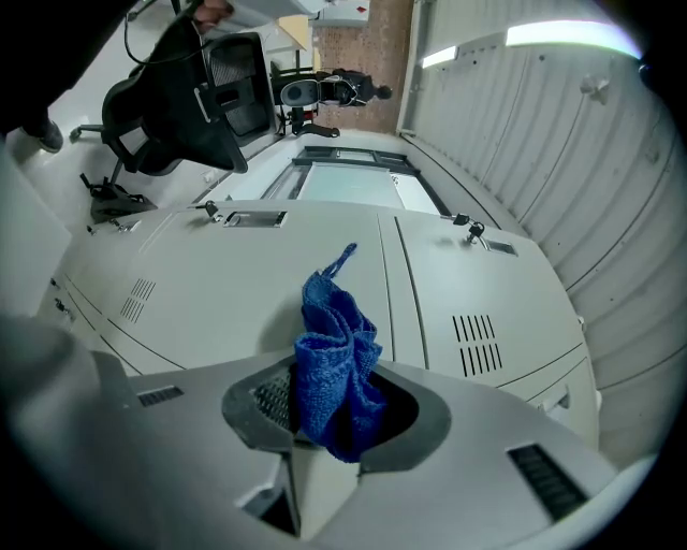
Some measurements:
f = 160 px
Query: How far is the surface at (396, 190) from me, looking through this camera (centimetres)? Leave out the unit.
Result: 192.3
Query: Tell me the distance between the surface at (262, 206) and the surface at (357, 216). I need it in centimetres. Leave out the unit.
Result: 16.8
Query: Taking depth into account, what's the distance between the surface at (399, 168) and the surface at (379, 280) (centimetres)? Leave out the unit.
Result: 291.1
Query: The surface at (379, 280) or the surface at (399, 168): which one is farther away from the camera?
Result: surface at (399, 168)
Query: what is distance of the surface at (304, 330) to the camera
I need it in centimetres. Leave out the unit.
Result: 14.1
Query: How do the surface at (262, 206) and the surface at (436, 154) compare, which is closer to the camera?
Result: surface at (262, 206)
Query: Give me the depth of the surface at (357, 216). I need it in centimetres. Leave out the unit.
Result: 25.1
